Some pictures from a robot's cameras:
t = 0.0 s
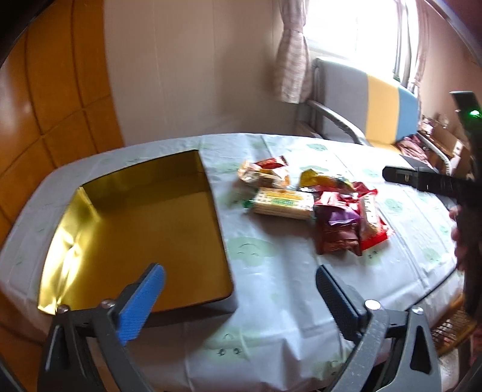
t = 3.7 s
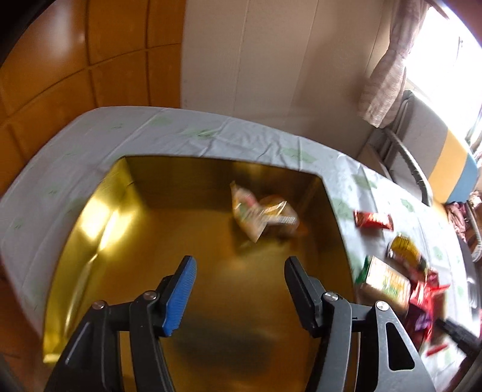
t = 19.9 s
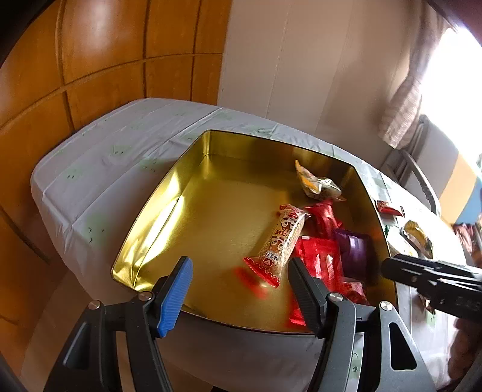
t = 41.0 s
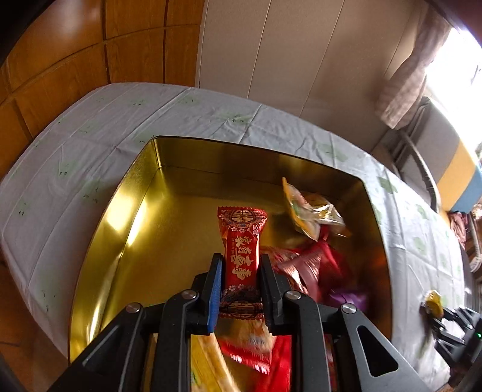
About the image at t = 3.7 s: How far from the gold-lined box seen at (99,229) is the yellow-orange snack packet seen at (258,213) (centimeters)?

19.3

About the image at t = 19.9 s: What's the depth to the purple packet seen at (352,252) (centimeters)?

18.8

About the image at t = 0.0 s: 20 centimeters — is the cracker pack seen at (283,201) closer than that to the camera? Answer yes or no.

No.

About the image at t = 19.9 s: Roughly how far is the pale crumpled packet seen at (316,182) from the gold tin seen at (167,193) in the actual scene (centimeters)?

20.0

